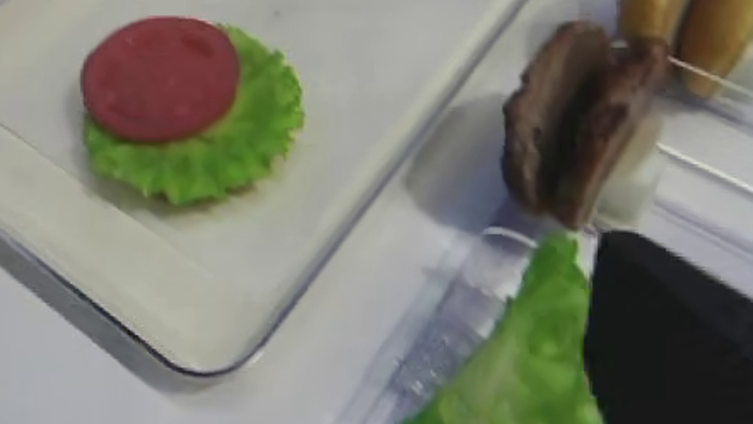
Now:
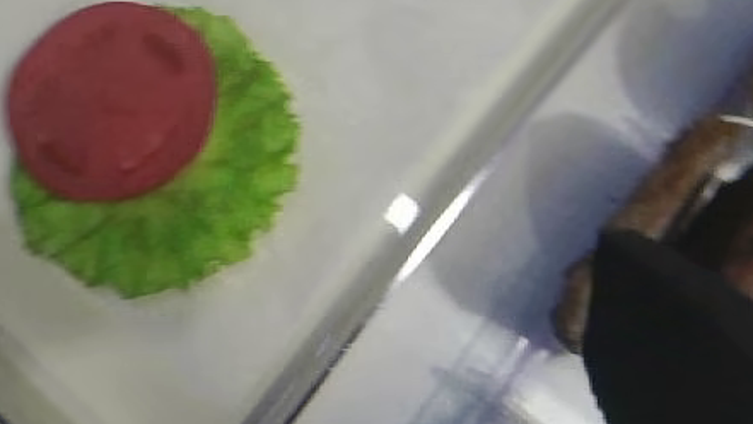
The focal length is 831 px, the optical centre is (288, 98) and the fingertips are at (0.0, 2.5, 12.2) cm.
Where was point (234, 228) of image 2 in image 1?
[259, 155]
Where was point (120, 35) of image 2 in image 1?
[166, 34]
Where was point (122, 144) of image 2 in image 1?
[172, 100]
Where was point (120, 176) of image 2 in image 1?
[171, 120]
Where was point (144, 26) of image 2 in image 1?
[184, 29]
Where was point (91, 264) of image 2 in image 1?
[147, 184]
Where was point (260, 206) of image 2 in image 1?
[278, 139]
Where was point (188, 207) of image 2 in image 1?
[222, 146]
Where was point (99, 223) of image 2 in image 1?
[153, 158]
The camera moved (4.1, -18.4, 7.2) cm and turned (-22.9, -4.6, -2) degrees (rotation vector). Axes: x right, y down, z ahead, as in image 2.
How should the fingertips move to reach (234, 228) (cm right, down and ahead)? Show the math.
In image 1: (259, 155)
Lens distortion: small
Without the rotation = (259, 155) rotated by (22.9, 4.6, 2) degrees = (331, -188)
Disparity in y = -188 − 228 = -416 px
Pixels from centre = -188 − 98 = -286 px
Depth = (focal length × move down − pixels from centre × move ahead) / disparity = (831 × (-18.4) − (-286) × 7.2) / (-416) = (-15290.4 − (-2059.2)) / (-416) = -13231.2 / (-416) = 31.8 cm
Right of the camera = (x − centre x) × depth / focal length = (234 − 288) × 31.8 / 831 = -2.1 cm
Down from the camera = (y − centre y) × depth / focal length = (228 − 98) × 31.8 / 831 = 5.0 cm
From the fingertips = (right, down, depth) − fingertips = (-2.1, 5.0, 31.8) − (0.0, 2.5, 12.2) = (-2.1, 2.5, 19.6) cm
Between the fingers? no
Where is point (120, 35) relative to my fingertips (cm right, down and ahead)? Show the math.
In image 1: (166, 34)
Lens distortion: small
Without the rotation = (166, 34) rotated by (22.9, 4.6, 2) degrees = (233, -332)
Disparity in y = -332 − 35 = -367 px
Pixels from centre = -332 − 98 = -430 px
Depth = (focal length × move down − pixels from centre × move ahead) / disparity = (831 × (-18.4) − (-430) × 7.2) / (-367) = (-15290.4 − (-3096)) / (-367) = -12194.4 / (-367) = 33.2 cm
Right of the camera = (x − centre x) × depth / focal length = (120 − 288) × 33.2 / 831 = -6.7 cm
Down from the camera = (y − centre y) × depth / focal length = (35 − 98) × 33.2 / 831 = -2.5 cm
From the fingertips = (right, down, depth) − fingertips = (-6.7, -2.5, 33.2) − (0.0, 2.5, 12.2) = (-6.7, -5.0, 21.0) cm
Between the fingers? no
